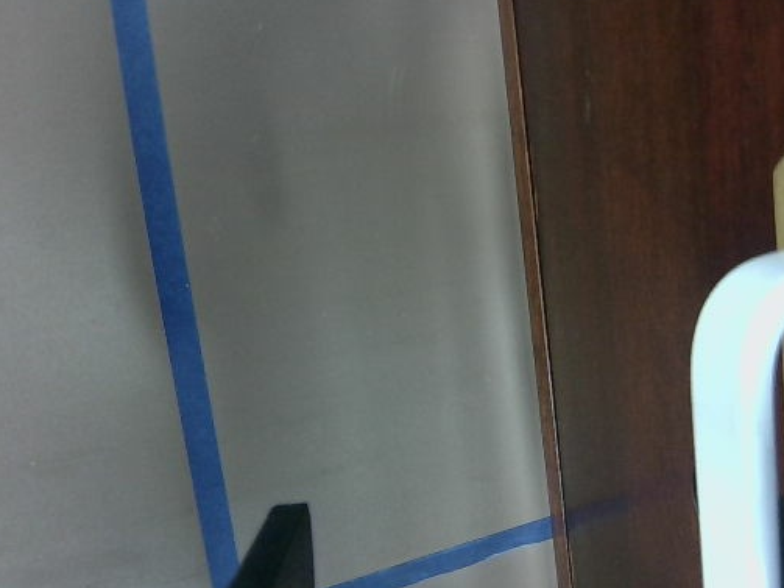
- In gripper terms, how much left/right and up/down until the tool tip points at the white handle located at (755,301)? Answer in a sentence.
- The end effector points straight at the white handle located at (755,301) after shifting 37 mm right and 54 mm up.
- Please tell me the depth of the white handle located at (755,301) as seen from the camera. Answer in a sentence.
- The estimated depth of the white handle located at (755,301) from the camera is 124 mm.
